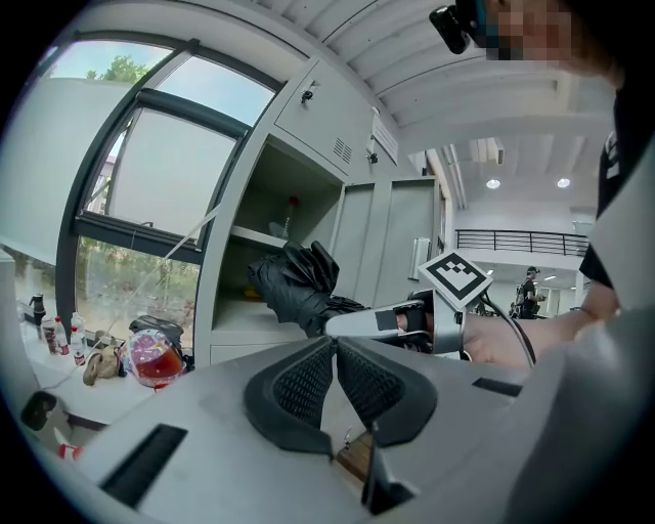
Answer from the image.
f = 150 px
| the umbrella at (298, 288) z distance from camera (cm) | 21.0 |
| nearer the camera, the surface at (207, 319) or the surface at (201, 198) | surface at (207, 319) |
| the surface at (321, 251) depth from viewpoint (cm) | 23.1 |
